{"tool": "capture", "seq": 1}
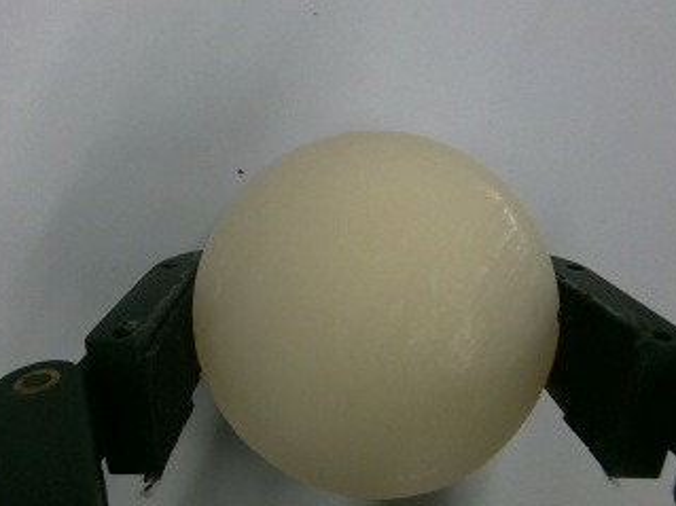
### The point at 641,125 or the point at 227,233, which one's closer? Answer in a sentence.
Of the point at 227,233 and the point at 641,125, the lower depth value goes to the point at 227,233.

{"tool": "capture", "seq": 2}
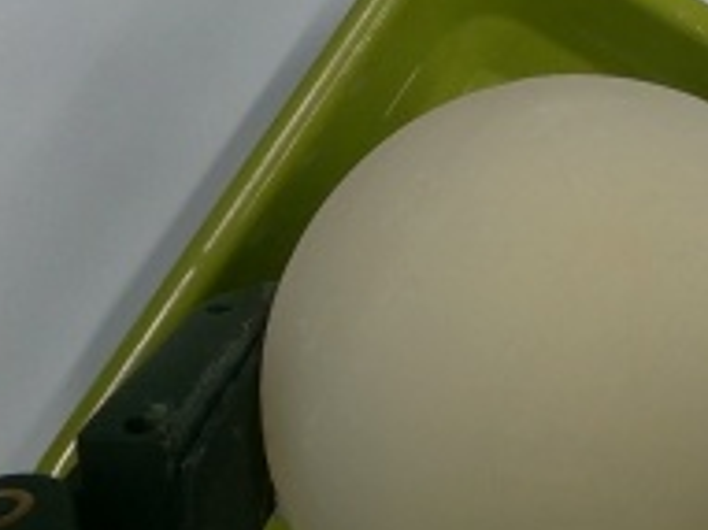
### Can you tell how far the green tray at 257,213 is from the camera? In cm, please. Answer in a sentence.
The range from the camera to the green tray at 257,213 is 12.4 centimeters.

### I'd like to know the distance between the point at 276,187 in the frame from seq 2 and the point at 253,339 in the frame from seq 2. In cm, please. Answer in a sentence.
The estimated distance from the point at 253,339 in the frame from seq 2 to the point at 276,187 in the frame from seq 2 is 4.2 centimeters.

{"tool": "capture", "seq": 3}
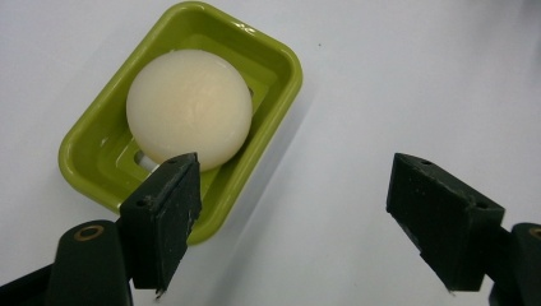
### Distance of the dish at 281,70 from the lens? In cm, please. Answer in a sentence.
From the viewpoint of this photo, the dish at 281,70 is 17.8 centimeters away.

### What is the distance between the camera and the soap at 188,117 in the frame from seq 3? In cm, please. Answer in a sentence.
The soap at 188,117 in the frame from seq 3 lies at roughly 14.1 centimeters from the camera.

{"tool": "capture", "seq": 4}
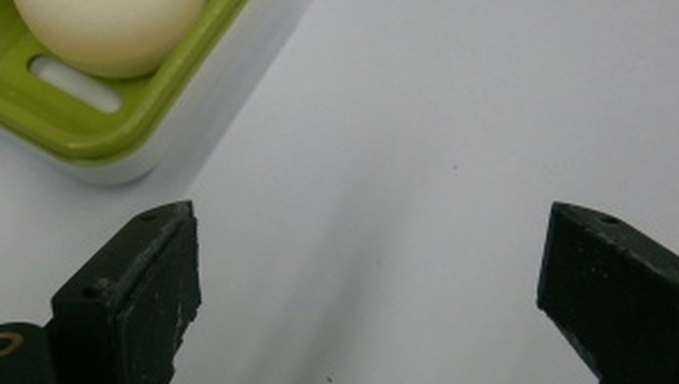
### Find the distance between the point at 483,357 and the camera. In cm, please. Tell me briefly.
The point at 483,357 is at a depth of 18.3 centimeters.

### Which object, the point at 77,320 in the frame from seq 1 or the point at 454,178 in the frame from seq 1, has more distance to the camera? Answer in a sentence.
Out of the point at 77,320 in the frame from seq 1 and the point at 454,178 in the frame from seq 1, the one further from the camera is the point at 77,320 in the frame from seq 1.

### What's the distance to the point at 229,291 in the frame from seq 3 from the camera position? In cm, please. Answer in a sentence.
The point at 229,291 in the frame from seq 3 sits 16.5 centimeters from the camera.

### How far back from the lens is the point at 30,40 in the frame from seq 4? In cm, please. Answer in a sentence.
The picture puts the point at 30,40 in the frame from seq 4 at a depth of 19.6 centimeters.

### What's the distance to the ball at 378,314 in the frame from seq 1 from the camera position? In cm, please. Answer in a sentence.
The ball at 378,314 in the frame from seq 1 sits 7.1 centimeters from the camera.

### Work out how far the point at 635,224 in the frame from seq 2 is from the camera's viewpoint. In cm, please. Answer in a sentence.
The point at 635,224 in the frame from seq 2 appears at a camera distance of 7.1 centimeters.

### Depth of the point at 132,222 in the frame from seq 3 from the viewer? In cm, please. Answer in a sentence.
The camera's distance to the point at 132,222 in the frame from seq 3 comes out to 6.5 centimeters.

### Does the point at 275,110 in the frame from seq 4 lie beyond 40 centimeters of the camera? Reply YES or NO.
NO

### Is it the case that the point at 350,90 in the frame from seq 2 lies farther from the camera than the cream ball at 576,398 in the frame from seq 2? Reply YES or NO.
YES

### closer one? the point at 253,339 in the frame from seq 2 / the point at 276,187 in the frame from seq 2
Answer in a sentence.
In the comparison between the point at 253,339 in the frame from seq 2 and the point at 276,187 in the frame from seq 2, the closer to the camera is the point at 253,339 in the frame from seq 2.

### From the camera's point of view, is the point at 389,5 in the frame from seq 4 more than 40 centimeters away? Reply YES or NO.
NO

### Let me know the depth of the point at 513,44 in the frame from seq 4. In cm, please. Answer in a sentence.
Looking through the camera, the point at 513,44 in the frame from seq 4 is about 23.0 centimeters away.

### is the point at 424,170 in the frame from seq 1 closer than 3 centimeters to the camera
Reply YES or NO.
NO

